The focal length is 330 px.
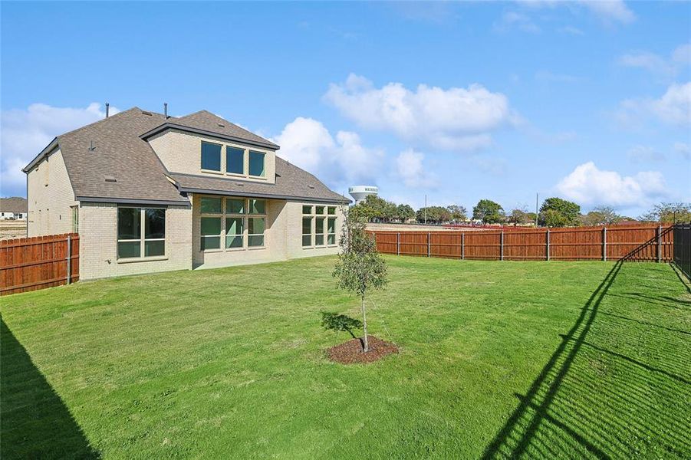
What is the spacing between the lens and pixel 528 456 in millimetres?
3051

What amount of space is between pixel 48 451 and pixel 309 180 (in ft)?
71.6

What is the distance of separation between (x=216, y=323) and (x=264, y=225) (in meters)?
12.9

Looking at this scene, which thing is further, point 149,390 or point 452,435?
point 149,390

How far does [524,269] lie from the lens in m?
16.1

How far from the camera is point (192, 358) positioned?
5.54m

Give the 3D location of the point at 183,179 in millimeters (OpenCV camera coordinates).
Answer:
(-7826, -2429, 16156)

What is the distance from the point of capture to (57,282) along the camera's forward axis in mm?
11695

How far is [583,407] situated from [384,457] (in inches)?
96.6

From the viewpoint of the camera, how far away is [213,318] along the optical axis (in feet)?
26.2

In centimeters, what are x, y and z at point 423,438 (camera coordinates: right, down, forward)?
(79, 210, 337)

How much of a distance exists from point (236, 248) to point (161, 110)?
411 inches

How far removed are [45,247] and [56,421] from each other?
10346mm

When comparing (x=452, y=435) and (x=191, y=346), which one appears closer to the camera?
(x=452, y=435)

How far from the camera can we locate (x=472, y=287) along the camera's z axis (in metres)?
11.6

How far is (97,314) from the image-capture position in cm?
841

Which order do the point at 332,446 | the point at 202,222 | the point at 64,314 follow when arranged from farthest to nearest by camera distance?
1. the point at 202,222
2. the point at 64,314
3. the point at 332,446

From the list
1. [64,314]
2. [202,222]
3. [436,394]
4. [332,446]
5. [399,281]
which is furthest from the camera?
[202,222]

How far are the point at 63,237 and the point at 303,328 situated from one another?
10.6 metres

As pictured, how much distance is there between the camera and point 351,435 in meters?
3.42

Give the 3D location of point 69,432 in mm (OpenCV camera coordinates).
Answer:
(-2972, 2183, 3596)

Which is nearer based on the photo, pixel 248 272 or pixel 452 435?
pixel 452 435

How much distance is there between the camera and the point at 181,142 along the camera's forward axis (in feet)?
54.2
